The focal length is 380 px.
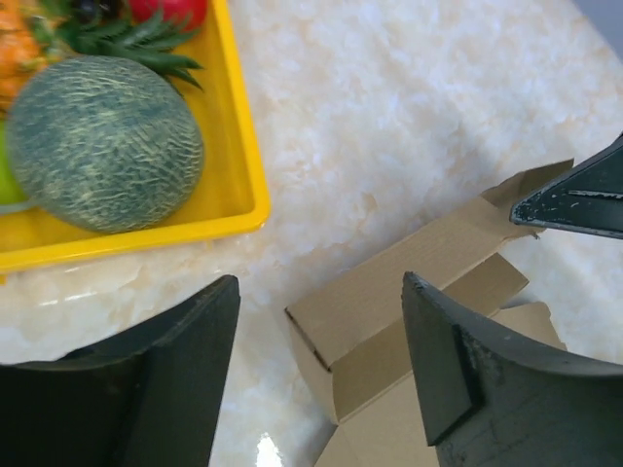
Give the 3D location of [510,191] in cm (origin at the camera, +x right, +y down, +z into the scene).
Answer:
(15.4, -3.4, 29.9)

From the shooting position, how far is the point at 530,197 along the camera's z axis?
0.243 meters

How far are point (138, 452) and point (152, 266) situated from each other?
0.258m

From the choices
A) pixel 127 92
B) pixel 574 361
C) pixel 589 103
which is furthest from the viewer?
pixel 589 103

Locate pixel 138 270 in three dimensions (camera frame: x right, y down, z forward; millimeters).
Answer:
(-144, 30, 308)

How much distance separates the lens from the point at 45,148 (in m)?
0.210

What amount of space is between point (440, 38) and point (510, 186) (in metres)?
0.243

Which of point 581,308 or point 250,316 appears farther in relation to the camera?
point 581,308

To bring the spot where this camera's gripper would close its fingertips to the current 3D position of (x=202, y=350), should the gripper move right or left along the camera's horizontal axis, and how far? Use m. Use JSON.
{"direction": "left", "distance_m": 0.032}

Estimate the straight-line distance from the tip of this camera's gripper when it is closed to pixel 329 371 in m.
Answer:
0.085

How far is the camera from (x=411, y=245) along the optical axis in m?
0.268

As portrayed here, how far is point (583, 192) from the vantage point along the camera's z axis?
0.227 metres

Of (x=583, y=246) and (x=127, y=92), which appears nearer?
(x=127, y=92)

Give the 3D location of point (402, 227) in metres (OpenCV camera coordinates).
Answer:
(0.082, -0.007, 0.364)

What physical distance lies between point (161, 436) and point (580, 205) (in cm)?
25.1

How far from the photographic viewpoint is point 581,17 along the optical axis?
0.512 metres

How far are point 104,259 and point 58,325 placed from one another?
5.8 cm

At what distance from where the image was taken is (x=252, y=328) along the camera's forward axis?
311 mm

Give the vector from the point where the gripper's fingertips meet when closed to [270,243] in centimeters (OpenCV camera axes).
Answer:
(-4.2, -1.1, 18.6)

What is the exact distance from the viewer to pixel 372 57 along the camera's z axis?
1.381 ft

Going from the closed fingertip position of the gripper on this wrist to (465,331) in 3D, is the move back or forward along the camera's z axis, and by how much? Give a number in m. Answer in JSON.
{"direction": "back", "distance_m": 0.062}

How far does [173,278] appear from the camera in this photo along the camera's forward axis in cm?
31.1

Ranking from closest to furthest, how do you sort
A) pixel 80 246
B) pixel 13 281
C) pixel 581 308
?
pixel 80 246 → pixel 13 281 → pixel 581 308

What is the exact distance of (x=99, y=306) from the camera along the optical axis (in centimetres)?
29.4

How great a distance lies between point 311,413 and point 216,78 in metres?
0.303

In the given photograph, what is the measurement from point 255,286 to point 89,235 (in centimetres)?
14.0

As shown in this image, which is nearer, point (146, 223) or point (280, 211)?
point (146, 223)
